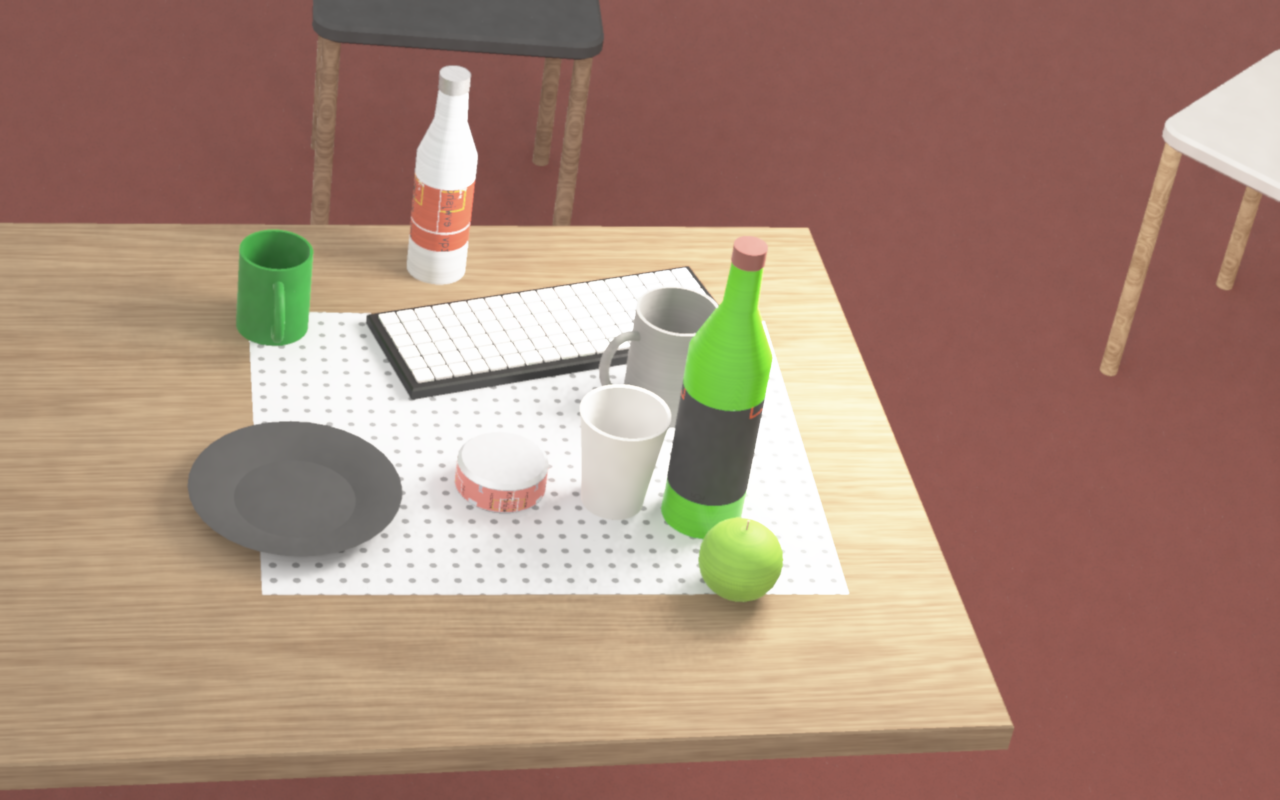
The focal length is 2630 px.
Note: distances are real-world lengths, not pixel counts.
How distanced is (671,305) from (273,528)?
0.46 meters

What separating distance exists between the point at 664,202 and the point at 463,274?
5.930 feet

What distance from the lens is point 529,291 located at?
8.776ft

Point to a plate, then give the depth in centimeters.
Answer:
(295, 488), 239.4 centimeters

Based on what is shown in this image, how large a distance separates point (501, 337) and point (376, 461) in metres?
0.24

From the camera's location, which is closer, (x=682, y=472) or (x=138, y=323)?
(x=682, y=472)

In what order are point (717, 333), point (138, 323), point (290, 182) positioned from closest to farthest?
point (717, 333)
point (138, 323)
point (290, 182)

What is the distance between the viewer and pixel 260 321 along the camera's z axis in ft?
8.37

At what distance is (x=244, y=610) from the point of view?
2.26 m

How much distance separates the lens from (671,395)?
252.1 cm

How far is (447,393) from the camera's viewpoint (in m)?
2.54

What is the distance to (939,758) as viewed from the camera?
3486 millimetres

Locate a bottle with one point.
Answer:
(721, 403)

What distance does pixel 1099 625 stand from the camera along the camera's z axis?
12.291 feet

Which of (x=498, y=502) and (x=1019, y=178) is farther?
(x=1019, y=178)

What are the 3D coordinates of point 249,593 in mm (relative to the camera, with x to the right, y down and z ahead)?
(-339, 168, 2280)

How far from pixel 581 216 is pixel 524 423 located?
1928 millimetres

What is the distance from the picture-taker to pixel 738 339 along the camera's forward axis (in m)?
2.30

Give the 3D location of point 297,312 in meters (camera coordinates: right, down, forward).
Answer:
(-0.333, -0.085, 2.557)
